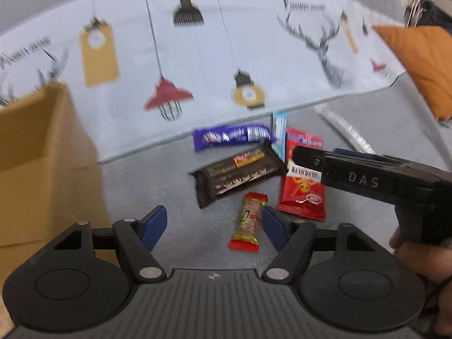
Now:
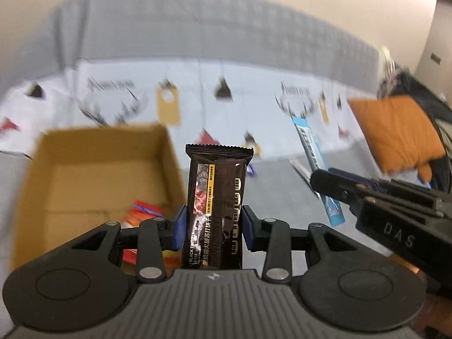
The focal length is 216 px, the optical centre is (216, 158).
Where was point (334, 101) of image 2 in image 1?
[358, 24]
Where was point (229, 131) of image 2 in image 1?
[206, 73]
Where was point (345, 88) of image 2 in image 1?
[368, 10]
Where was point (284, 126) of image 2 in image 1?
[298, 56]
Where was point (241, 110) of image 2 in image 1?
[222, 37]
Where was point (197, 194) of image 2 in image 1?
moved
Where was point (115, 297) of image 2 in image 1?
on the gripper
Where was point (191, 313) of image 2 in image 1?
on the gripper
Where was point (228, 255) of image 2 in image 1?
moved
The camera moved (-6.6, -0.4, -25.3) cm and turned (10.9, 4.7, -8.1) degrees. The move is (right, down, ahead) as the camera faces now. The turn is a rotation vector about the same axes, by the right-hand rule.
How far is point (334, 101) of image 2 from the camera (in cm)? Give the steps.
Match in image 1: (358, 24)
Lens distortion: too large to triangulate
Depth ≈ 82.3 cm
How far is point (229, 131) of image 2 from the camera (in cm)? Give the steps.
Match in image 1: (206, 73)
Lens distortion: small
Without the rotation = (206, 73) rotated by (-10.9, -4.7, 8.1) degrees = (198, 116)
Shift in x = 198 − 229 = -31 px
Pixels from centre = 198 − 216 = -18 px
Depth = (focal length × move right − pixels from centre × move ahead) ÷ shift = (216 × (-6.6) − (-18) × (-25.3)) ÷ (-31) = (-1425.6 − 455.4) ÷ (-31) = -1881 ÷ (-31) = 60.7 cm
